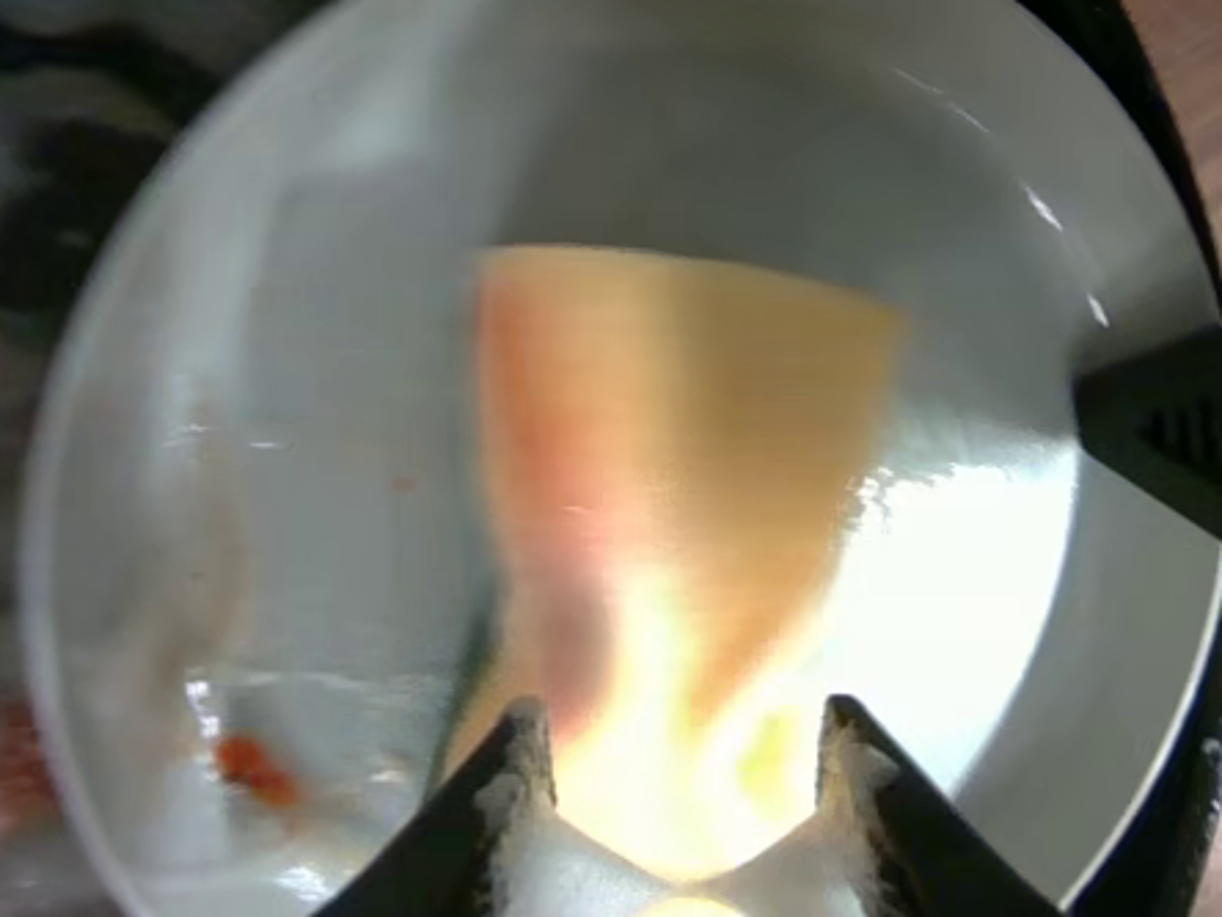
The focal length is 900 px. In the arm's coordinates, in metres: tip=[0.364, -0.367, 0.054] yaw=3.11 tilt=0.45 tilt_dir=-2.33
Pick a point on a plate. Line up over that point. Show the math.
Plate: pixel (169, 348)
Spot straight below the gripper: (590, 606)
Error right in the picture: about -0.057 m
Error up in the picture: about 0.041 m
Picture right, in the arm's axes = (cos(yaw), sin(yaw)) = (cos(3.11), sin(3.11)) = (-1.000, 0.032)
Picture up, in the arm's axes = (-sin(yaw), cos(yaw)) = (-0.032, -1.000)
Move = error right * picture right + error up * picture up = -0.057 * (-1.000, 0.032) + 0.041 * (-0.032, -1.000) = (0.056, -0.043) m
Goal = tip + move = (0.364, -0.367) + (0.056, -0.043) = (0.420, -0.410) m
Length of the move = sqrt(0.056^2 + (-0.043)^2) = 0.071 m
Lined up already (within 0.02 m)? 0.071 >= 0.02, so no
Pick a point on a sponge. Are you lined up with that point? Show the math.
Sponge: pixel (667, 488)
Spot straight below the gripper: (590, 606)
Error right in the picture: about 0.013 m
Error up in the picture: about 0.019 m
Picture right, in the arm's axes = (cos(yaw), sin(yaw)) = (cos(3.11), sin(3.11)) = (-1.000, 0.032)
Picture up, in the arm's axes = (-sin(yaw), cos(yaw)) = (-0.032, -1.000)
Move = error right * picture right + error up * picture up = 0.013 * (-1.000, 0.032) + 0.019 * (-0.032, -1.000) = (-0.014, -0.019) m
Goal = tip + move = (0.364, -0.367) + (-0.014, -0.019) = (0.350, -0.386) m
Length of the move = sqrt((-0.014)^2 + (-0.019)^2) = 0.024 m
Lined up (within 0.02 m)? 0.024 >= 0.02, so no
